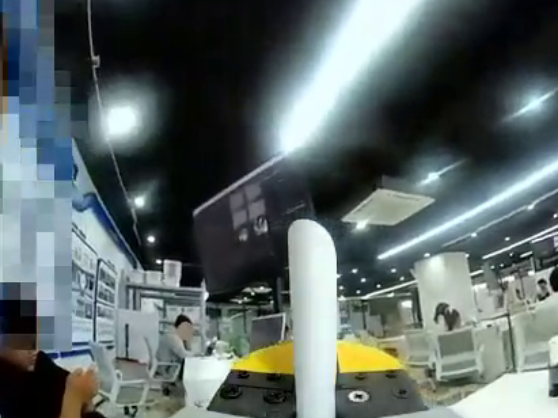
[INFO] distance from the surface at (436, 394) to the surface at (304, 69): 11.5ft.
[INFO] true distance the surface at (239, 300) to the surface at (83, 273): 9.7ft.
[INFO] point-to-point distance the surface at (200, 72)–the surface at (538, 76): 9.7ft.
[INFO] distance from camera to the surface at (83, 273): 8.1ft.
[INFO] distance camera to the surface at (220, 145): 8.9ft.
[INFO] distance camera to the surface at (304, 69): 6.5ft.
